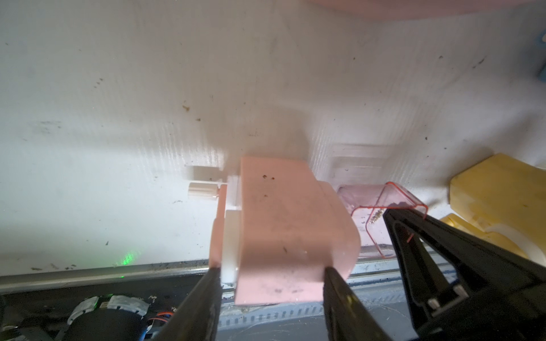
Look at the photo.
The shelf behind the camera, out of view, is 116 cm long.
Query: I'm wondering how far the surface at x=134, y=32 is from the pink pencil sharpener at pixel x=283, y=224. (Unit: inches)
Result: ~4.6 inches
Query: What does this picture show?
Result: Dark gripper fingers are around a pink, boxy object that looks like a crank pencil sharpener, on a marked white surface with a yellow object to the right.
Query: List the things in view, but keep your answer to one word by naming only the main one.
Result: Sharpener
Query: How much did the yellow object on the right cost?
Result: Can't tell from the photo.
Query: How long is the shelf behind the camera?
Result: 116 cm
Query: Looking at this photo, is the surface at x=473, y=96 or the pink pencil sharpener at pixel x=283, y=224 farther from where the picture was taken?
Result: The surface at x=473, y=96 is further away.
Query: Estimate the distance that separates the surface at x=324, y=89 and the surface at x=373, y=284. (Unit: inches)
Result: Around 10.4 inches, point to point.
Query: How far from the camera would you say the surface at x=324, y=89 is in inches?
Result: That's 5.0 inches.
